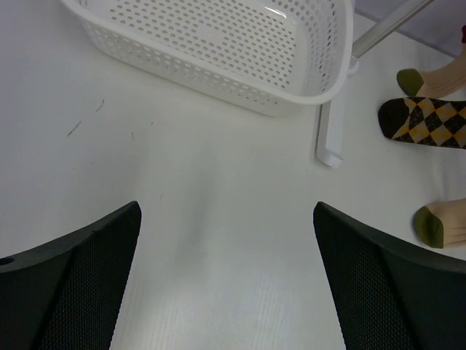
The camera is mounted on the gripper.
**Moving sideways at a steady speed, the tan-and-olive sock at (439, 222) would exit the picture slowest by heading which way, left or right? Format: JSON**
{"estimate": "left"}

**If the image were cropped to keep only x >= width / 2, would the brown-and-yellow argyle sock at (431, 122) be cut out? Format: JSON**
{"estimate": "no"}

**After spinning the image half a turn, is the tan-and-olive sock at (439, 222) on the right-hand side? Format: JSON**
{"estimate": "no"}

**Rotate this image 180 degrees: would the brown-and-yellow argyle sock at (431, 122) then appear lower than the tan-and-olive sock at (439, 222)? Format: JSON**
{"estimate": "yes"}

